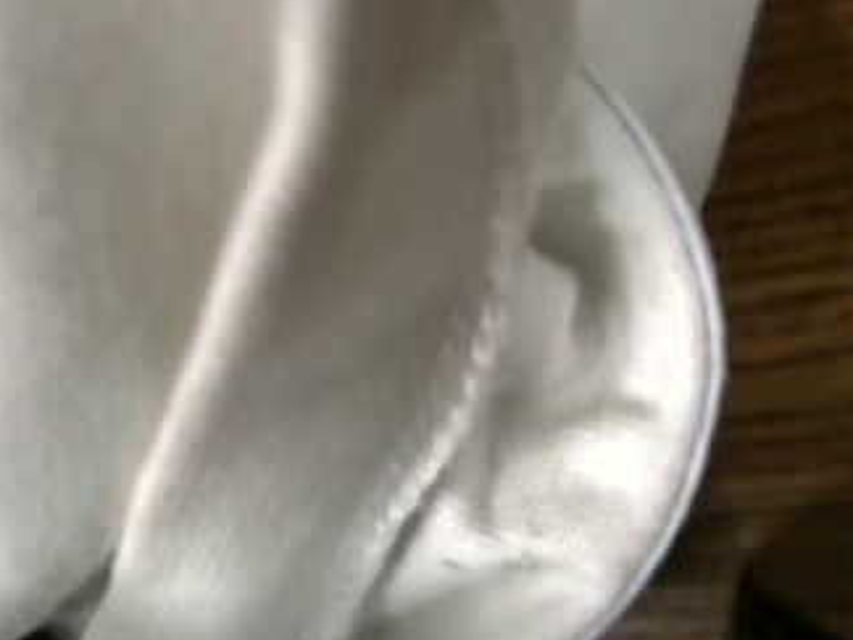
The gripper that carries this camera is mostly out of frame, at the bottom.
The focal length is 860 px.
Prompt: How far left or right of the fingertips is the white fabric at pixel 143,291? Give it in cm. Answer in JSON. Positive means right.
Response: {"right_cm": -2.3}

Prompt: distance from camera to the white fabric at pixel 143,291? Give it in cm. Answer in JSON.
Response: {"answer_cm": 7.4}

